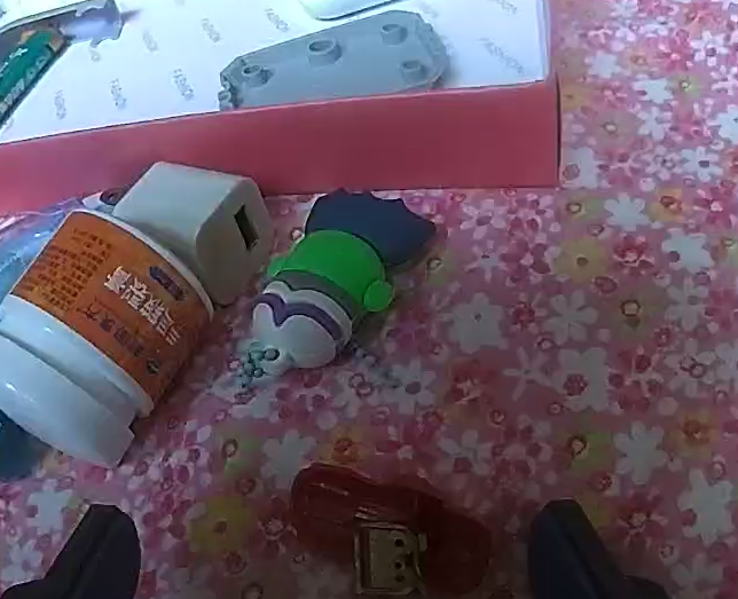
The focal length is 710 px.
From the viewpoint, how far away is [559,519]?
0.101m

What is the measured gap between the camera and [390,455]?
0.137 m

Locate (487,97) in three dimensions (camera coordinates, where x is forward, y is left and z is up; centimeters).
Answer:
(15.3, -2.7, 4.6)

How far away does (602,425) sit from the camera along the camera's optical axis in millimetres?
131

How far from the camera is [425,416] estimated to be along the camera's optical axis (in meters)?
0.141

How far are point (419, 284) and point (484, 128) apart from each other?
40 mm

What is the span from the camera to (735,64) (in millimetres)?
179

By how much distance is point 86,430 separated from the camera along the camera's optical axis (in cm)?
13.2

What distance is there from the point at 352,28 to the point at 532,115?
87 mm

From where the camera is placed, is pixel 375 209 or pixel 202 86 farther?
pixel 202 86

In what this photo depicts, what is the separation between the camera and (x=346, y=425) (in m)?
0.143

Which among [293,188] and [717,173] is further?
[293,188]

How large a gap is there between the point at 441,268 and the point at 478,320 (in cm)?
1.7

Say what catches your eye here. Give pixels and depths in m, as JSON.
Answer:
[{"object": "red tray", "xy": [218, 151], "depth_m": 0.177}, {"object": "red clip", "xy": [392, 536], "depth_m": 0.117}, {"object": "orange label", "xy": [101, 333], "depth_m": 0.132}, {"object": "grey plate", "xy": [334, 65], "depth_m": 0.209}, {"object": "white charger cube", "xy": [209, 233], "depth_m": 0.156}, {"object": "green tube", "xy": [1, 89], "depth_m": 0.245}]

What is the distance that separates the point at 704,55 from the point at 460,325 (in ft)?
0.388

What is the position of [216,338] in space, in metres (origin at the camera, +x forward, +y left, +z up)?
(0.164, 0.036, -0.009)

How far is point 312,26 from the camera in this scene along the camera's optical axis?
0.235 meters
